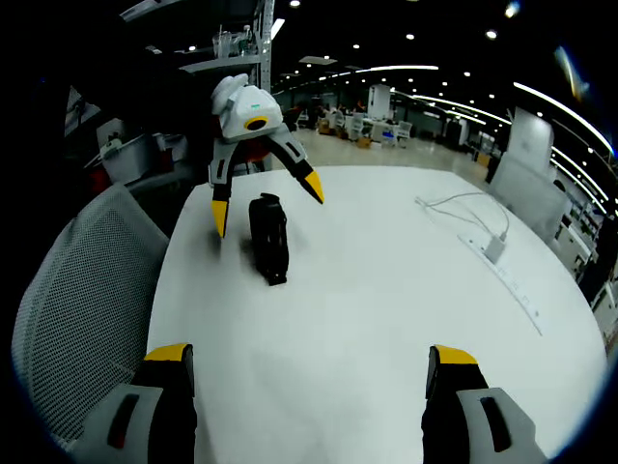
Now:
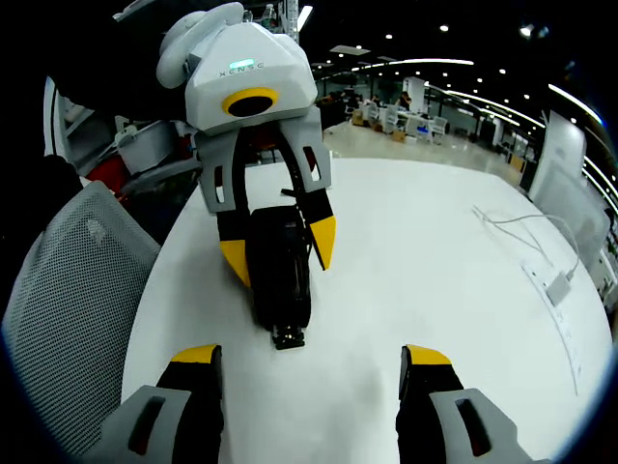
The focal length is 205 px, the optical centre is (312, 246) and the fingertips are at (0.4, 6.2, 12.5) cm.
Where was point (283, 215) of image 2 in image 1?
[269, 199]
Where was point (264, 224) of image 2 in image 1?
[256, 204]
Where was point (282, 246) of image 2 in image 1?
[270, 215]
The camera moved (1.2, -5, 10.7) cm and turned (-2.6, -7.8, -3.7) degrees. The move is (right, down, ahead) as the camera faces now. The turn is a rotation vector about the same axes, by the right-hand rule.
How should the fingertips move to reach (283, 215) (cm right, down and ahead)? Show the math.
Match in image 1: (269, 199)
Lens distortion: small
Without the rotation = (269, 199) rotated by (2.6, 7.8, 3.7) degrees = (301, 188)
Disparity in y = 188 - 215 = -27 px
Pixels from centre = 188 - 246 = -58 px
Depth = (focal length * move down - pixels from centre * move ahead) / disparity = (205 * (-5) - (-58) * 10.7) / (-27) = (-1025 - (-620.6)) / (-27) = -404.4 / (-27) = 15.0 cm
Right of the camera = (x - centre x) * depth / focal length = (283 - 312) * 15.0 / 205 = -2.1 cm
Down from the camera = (y - centre y) * depth / focal length = (215 - 246) * 15.0 / 205 = -2.3 cm
From the fingertips = (right, down, depth) - fingertips = (-2.1, -2.3, 15.0) - (0.4, 6.2, 12.5) = (-2.5, -8.5, 2.5) cm
Between the fingers? no
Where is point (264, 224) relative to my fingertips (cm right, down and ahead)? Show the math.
Match in image 1: (256, 204)
Lens distortion: small
Without the rotation = (256, 204) rotated by (2.6, 7.8, 3.7) degrees = (288, 193)
Disparity in y = 193 - 224 = -31 px
Pixels from centre = 193 - 246 = -53 px
Depth = (focal length * move down - pixels from centre * move ahead) / disparity = (205 * (-5) - (-53) * 10.7) / (-31) = (-1025 - (-567.1)) / (-31) = -457.9 / (-31) = 14.8 cm
Right of the camera = (x - centre x) * depth / focal length = (264 - 312) * 14.8 / 205 = -3.5 cm
Down from the camera = (y - centre y) * depth / focal length = (224 - 246) * 14.8 / 205 = -1.6 cm
From the fingertips = (right, down, depth) - fingertips = (-3.5, -1.6, 14.8) - (0.4, 6.2, 12.5) = (-3.9, -7.8, 2.3) cm
Between the fingers? no
